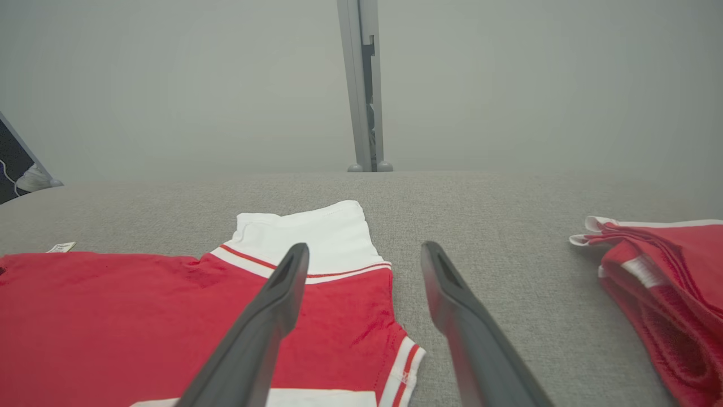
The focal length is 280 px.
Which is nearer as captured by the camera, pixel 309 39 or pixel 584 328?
pixel 584 328

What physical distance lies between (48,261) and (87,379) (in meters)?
0.17

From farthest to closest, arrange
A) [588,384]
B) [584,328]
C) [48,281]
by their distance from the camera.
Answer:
[48,281] > [584,328] > [588,384]

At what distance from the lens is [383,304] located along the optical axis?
182 mm

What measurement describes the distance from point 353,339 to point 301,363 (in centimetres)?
3.4

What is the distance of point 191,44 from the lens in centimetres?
56.2

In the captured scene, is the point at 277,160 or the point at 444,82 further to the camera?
the point at 277,160

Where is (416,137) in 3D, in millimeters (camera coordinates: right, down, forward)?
(125, -204, 637)

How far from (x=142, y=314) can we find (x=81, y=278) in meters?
0.09

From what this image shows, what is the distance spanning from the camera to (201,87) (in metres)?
0.61

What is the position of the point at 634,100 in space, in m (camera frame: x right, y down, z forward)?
(0.537, -0.248, 0.523)

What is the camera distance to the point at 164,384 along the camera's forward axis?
16.5 centimetres

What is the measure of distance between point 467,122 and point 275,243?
0.52 m

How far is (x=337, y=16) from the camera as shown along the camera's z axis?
1.661 ft

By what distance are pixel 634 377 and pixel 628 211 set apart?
0.20 meters

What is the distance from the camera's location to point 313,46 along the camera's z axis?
54.0cm

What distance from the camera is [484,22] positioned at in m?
0.49

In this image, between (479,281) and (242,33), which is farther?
(242,33)

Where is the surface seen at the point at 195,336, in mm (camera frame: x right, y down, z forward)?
(-112, 75, 188)

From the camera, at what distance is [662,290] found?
0.488 feet

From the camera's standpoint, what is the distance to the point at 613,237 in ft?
0.61

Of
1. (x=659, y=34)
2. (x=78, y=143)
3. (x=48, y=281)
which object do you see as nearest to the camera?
(x=48, y=281)

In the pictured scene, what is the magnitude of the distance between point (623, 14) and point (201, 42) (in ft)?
2.57
